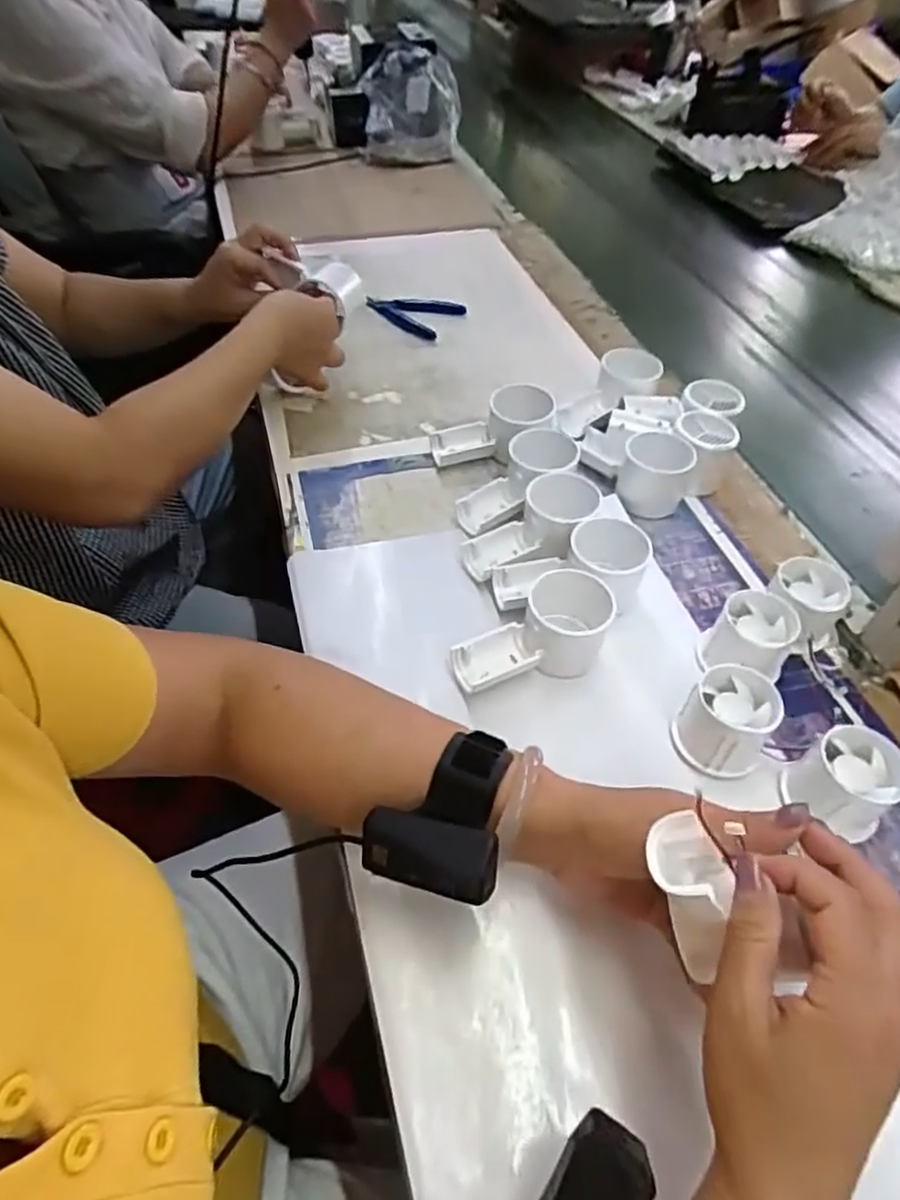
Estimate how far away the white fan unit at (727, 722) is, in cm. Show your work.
Endpoints: (756, 671), (698, 771)
Real size ~ 7.4 cm
Size in the image = sqrt((756 - 698)**2 + (771 - 671)**2) = 116 px
Focal length ~ 690 px
Depth = focal length * real size / size in the image = 690 * 7.4 / 116 = 44.0 cm
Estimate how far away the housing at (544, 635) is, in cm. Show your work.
Endpoints: (464, 694), (603, 581)
Real size ~ 12.4 cm
Size in the image = sqrt((603 - 464)**2 + (694 - 581)**2) = 179 px
Depth = focal length * real size / size in the image = 690 * 12.4 / 179 = 47.8 cm
